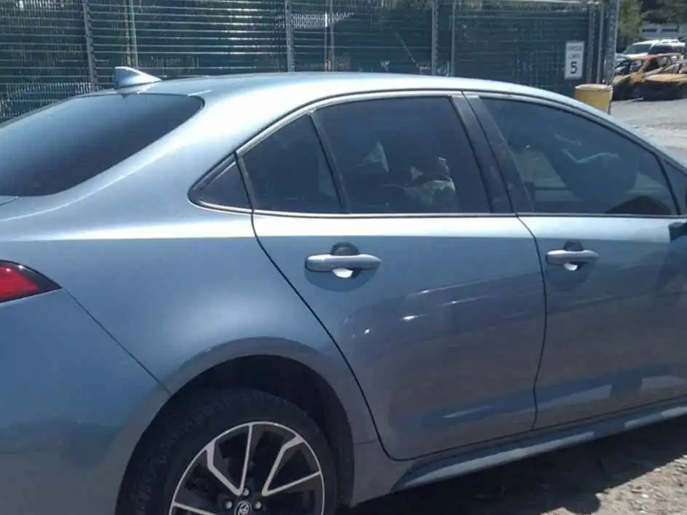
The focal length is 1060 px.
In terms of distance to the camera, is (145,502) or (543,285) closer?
(145,502)

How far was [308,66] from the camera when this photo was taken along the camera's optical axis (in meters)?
15.7

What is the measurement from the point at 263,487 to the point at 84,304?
0.84 m

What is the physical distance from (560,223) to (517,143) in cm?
36

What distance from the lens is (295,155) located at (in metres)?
3.55

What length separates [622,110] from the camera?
33621mm

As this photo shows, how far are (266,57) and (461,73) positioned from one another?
11.9 feet

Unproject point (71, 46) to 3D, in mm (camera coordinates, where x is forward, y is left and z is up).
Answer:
(13773, 3494, 2688)

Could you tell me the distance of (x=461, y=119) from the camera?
13.3 feet

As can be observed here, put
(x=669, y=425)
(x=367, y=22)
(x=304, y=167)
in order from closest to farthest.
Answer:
(x=304, y=167)
(x=669, y=425)
(x=367, y=22)

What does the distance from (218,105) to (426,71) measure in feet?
45.3

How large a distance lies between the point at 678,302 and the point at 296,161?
6.11ft

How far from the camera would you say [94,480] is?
2.90 metres

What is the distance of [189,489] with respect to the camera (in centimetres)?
312

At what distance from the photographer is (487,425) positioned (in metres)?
3.85

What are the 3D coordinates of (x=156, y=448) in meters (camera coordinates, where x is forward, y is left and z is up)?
(3.01, 0.54, -0.55)

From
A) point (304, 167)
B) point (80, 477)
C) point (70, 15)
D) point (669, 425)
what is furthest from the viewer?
point (70, 15)

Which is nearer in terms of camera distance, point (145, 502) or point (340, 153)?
point (145, 502)

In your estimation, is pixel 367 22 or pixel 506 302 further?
pixel 367 22

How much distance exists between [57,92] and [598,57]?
1035cm

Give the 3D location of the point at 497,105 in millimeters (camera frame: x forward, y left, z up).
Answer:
(4213, -597, 587)

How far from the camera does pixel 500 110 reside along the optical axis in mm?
4211

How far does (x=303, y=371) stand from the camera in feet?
11.0
